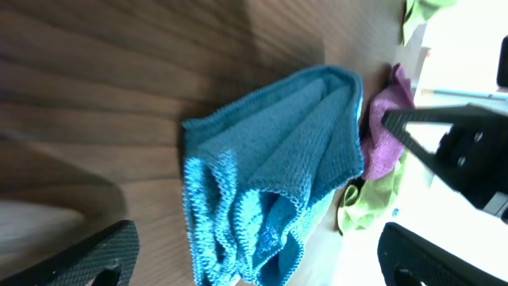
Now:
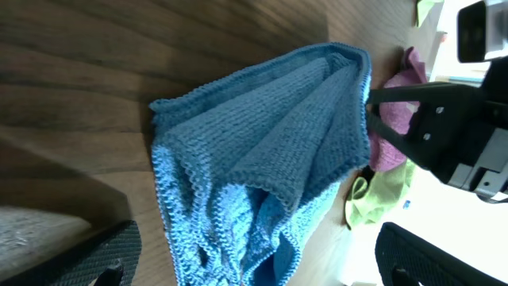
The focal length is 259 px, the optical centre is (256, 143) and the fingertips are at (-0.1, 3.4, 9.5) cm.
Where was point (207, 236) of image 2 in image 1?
[226, 235]
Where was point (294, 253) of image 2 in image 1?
[299, 250]
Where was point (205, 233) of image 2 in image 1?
[225, 232]
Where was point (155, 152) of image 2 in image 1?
[189, 164]
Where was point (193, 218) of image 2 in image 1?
[217, 218]
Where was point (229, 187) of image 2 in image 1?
[249, 193]
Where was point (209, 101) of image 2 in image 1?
[229, 120]
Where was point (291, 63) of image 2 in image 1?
[294, 84]
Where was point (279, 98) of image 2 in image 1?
[285, 117]
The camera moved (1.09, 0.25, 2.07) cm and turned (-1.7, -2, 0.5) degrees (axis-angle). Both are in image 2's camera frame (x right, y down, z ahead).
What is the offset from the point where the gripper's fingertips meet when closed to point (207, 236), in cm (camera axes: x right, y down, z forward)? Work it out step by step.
In image 1: (226, 235)
Lens distortion: small
Without the rotation = (226, 235) rotated by (1.7, 2, -0.5) degrees = (236, 226)
Parallax in x = 236 - 207 = 29 px
Pixels from centre = 236 - 256 = -20 px
Depth = (focal length * move right - pixels from centre * move ahead) / parallax = (259 * 1.09 - (-20) * 2.07) / 29 = (282.31 - (-41.4)) / 29 = 323.71 / 29 = 11.2 cm
Right of the camera = (x - centre x) * depth / focal length = (207 - 256) * 11.2 / 259 = -2.1 cm
Down from the camera = (y - centre y) * depth / focal length = (236 - 143) * 11.2 / 259 = 4.0 cm
From the fingertips = (right, down, depth) - fingertips = (-2.1, 4.0, 11.2) - (-0.1, 3.4, 9.5) = (-2.0, 0.6, 1.7) cm
If I closed now, would that point be between the fingertips? maybe
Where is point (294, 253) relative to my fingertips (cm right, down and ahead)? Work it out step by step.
In image 1: (299, 250)
Lens distortion: small
Without the rotation = (299, 250) rotated by (1.7, 2, -0.5) degrees = (309, 241)
Parallax in x = 309 - 294 = 15 px
Pixels from centre = 309 - 256 = 53 px
Depth = (focal length * move right - pixels from centre * move ahead) / parallax = (259 * 1.09 - 53 * 2.07) / 15 = (282.31 - 109.71) / 15 = 172.6 / 15 = 11.5 cm
Right of the camera = (x - centre x) * depth / focal length = (294 - 256) * 11.5 / 259 = 1.7 cm
Down from the camera = (y - centre y) * depth / focal length = (253 - 143) * 11.5 / 259 = 4.9 cm
From the fingertips = (right, down, depth) - fingertips = (1.7, 4.9, 11.5) - (-0.1, 3.4, 9.5) = (1.8, 1.5, 2.0) cm
If I closed now, would that point be between the fingertips? no
